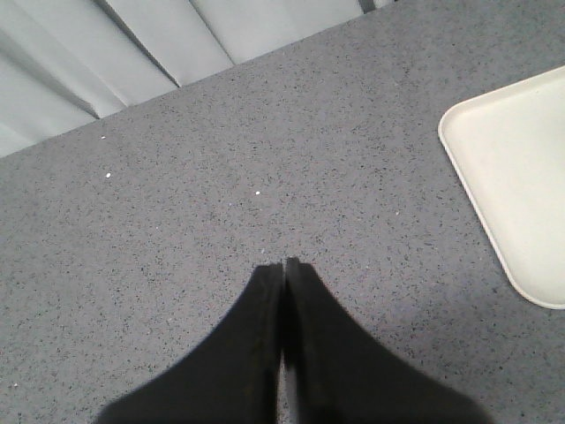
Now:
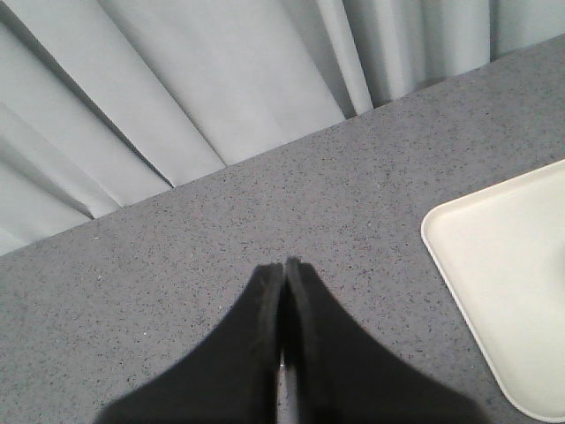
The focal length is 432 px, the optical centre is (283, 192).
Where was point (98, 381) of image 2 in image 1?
[113, 270]
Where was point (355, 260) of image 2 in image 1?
[367, 159]
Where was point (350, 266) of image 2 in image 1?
[362, 165]
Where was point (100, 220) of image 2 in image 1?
[105, 120]
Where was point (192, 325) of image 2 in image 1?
[203, 221]
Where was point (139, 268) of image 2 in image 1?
[148, 167]
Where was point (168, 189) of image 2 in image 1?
[174, 89]
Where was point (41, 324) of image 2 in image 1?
[54, 219]
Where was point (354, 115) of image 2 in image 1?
[373, 8]
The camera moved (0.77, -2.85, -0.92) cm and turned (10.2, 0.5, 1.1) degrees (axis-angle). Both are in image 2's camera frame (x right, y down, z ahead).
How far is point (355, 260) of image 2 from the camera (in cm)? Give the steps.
Match in image 1: (367, 159)
Lens distortion: small
Without the rotation = (367, 159) rotated by (-10.2, -0.5, -1.1) degrees = (363, 235)
Disparity in y = 235 - 260 = -25 px
Pixels from centre = 235 - 192 = 43 px
Depth = (focal length * move down - pixels from centre * move ahead) / disparity = (432 * (-2.85) - 43 * (-0.92)) / (-25) = (-1231.2 - (-39.56)) / (-25) = -1191.64 / (-25) = 47.7 cm
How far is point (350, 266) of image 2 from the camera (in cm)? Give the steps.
Match in image 1: (362, 165)
Lens distortion: small
Without the rotation = (362, 165) rotated by (-10.2, -0.5, -1.1) degrees = (359, 241)
Disparity in y = 241 - 266 = -25 px
Pixels from centre = 241 - 192 = 49 px
Depth = (focal length * move down - pixels from centre * move ahead) / disparity = (432 * (-2.85) - 49 * (-0.92)) / (-25) = (-1231.2 - (-45.08)) / (-25) = -1186.12 / (-25) = 47.4 cm
